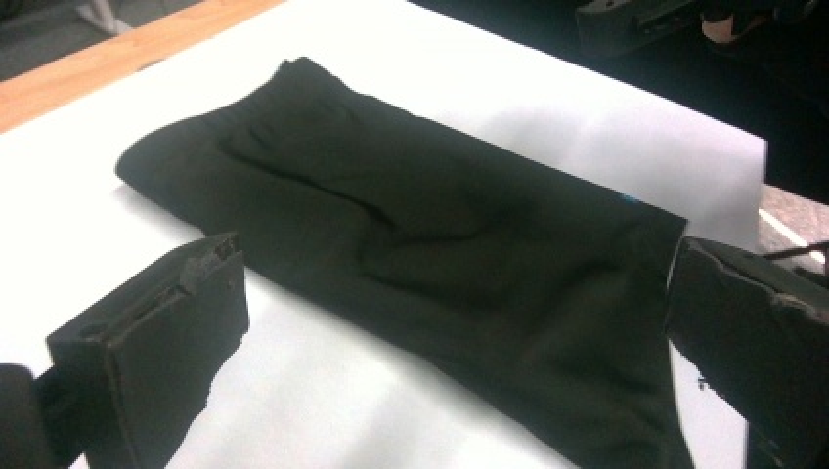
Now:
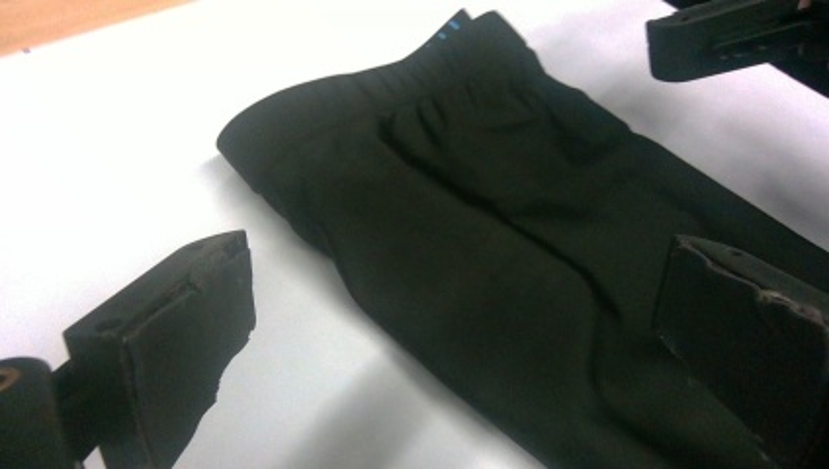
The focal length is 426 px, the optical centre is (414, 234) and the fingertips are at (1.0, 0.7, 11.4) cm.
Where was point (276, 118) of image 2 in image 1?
[148, 148]
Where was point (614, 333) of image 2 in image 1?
[387, 236]
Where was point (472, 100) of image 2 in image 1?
[292, 117]
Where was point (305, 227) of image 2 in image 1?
[178, 211]
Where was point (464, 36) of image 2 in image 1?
[283, 76]
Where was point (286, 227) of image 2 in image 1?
[169, 215]
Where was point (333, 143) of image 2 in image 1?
[186, 158]
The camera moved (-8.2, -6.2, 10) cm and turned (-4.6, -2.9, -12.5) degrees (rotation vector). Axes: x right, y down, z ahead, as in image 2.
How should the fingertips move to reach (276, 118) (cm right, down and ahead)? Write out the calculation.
Match in image 1: (148, 148)
Lens distortion: small
With the camera's turn undone = (148, 148) rotated by (4.6, 2.9, 12.5) degrees = (199, 61)
Parallax in x = 199 - 276 = -77 px
Pixels from centre = 199 - 414 = -215 px
Depth = (focal length * move right - pixels from centre * move ahead) / parallax = (426 * (-8.2) - (-215) * 10) / (-77) = (-3493.2 - (-2150)) / (-77) = -1343.2 / (-77) = 17.4 cm
Right of the camera = (x - centre x) * depth / focal length = (276 - 414) * 17.4 / 426 = -5.6 cm
Down from the camera = (y - centre y) * depth / focal length = (118 - 234) * 17.4 / 426 = -4.7 cm
From the fingertips = (right, down, depth) - fingertips = (-5.6, -4.7, 17.4) - (1.0, 0.7, 11.4) = (-6.6, -5.4, 6.0) cm
Would the fingertips close on that exact spot? no
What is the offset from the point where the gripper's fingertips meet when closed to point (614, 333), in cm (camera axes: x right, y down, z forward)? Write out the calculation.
Match in image 1: (387, 236)
Lens distortion: small
With the camera's turn undone = (387, 236) rotated by (4.6, 2.9, 12.5) degrees = (412, 198)
Parallax in x = 412 - 614 = -202 px
Pixels from centre = 412 - 414 = -2 px
Depth = (focal length * move right - pixels from centre * move ahead) / parallax = (426 * (-8.2) - (-2) * 10) / (-202) = (-3493.2 - (-20)) / (-202) = -3473.2 / (-202) = 17.2 cm
Right of the camera = (x - centre x) * depth / focal length = (614 - 414) * 17.2 / 426 = 8.1 cm
Down from the camera = (y - centre y) * depth / focal length = (333 - 234) * 17.2 / 426 = 4.0 cm
From the fingertips = (right, down, depth) - fingertips = (8.1, 4.0, 17.2) - (1.0, 0.7, 11.4) = (7.1, 3.3, 5.8) cm
Would the fingertips close on that exact spot? no
